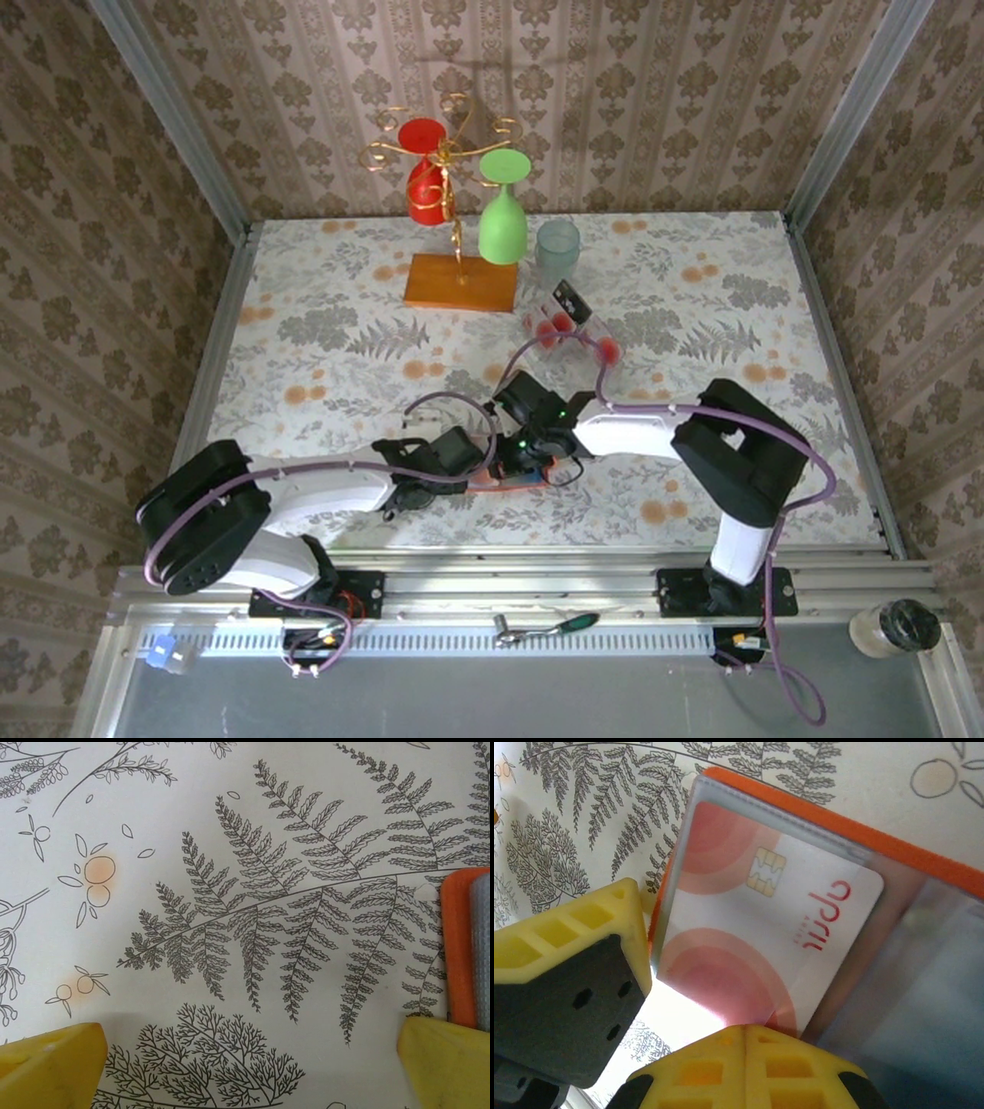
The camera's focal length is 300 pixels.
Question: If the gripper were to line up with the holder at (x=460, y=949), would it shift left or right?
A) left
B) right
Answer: B

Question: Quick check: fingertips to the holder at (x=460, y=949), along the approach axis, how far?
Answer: 8 mm

